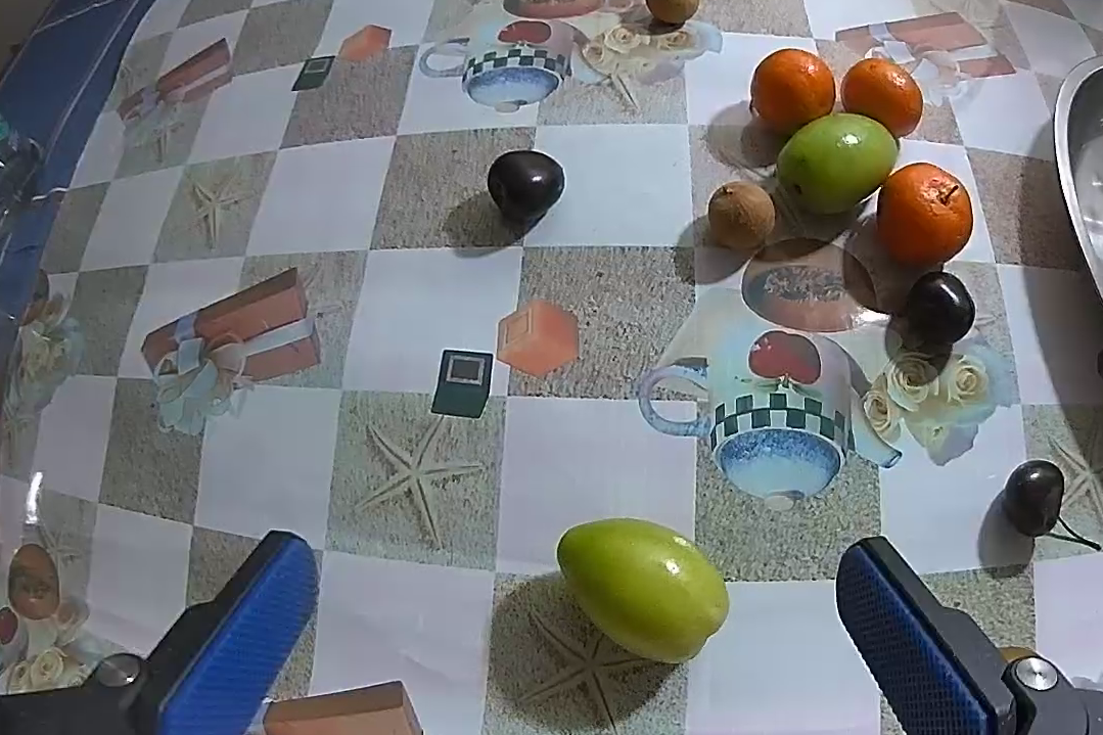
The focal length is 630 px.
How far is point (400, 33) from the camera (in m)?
0.299
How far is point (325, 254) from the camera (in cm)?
25.6
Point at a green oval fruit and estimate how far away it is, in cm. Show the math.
Pixel: (637, 577)
Edge pixels: (597, 626), (685, 538)
Apparent size = √((685 − 597)² + (626 − 538)²) = 124 px
True size ≈ 3.6 cm
Distance from the camera = focal length × true size / apparent size = 630 × 3.6 / 124 = 18.3 cm
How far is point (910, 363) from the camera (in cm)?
21.2
